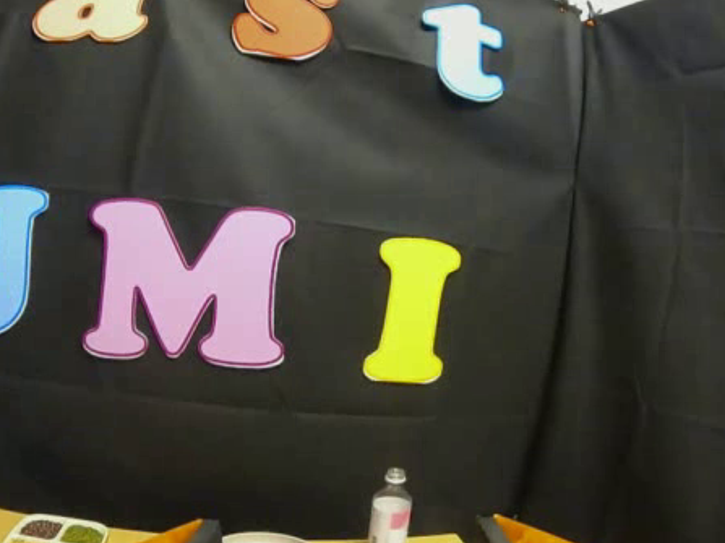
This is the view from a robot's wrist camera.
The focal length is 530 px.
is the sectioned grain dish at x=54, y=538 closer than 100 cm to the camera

yes

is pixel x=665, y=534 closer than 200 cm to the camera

yes

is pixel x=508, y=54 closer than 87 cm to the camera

no

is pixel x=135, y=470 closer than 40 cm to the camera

no

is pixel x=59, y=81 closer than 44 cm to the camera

no

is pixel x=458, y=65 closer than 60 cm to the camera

no

